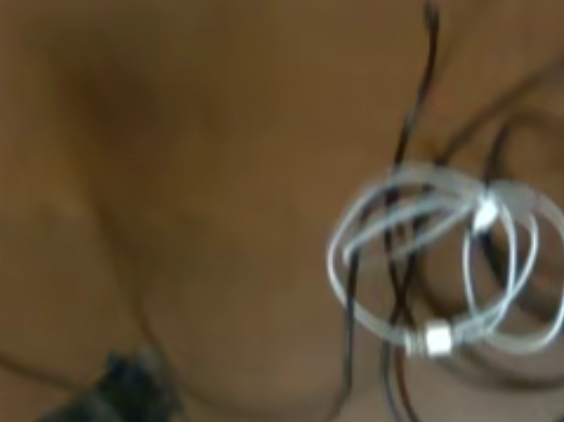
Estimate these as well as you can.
does the spot at (329, 69) exceed 40 centimeters in distance from the camera
Answer in JSON.
Answer: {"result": true}
How far from the camera would you say the spot at (57, 321) is, in centimeters? Answer in JSON.
Answer: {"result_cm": 63.0}
please estimate depth for the spot at (468, 416)
Answer in centimeters. Answer in JSON.
Answer: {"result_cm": 46.6}
The spot at (286, 128) is how far from the camera, in centimeters? Answer in JSON.
Answer: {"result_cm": 55.6}
If I drew a straight line from the spot at (477, 29) to the spot at (329, 69), how long would it be, in centimeters? Answer in JSON.
Answer: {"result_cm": 11.1}
If I'm looking through this camera, how far away is the spot at (187, 406), in centimeters? Answer in JSON.
Answer: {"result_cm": 56.3}
Can you tell how far the spot at (477, 29) is from the camera, in centimeters? Answer in JSON.
Answer: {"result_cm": 49.5}
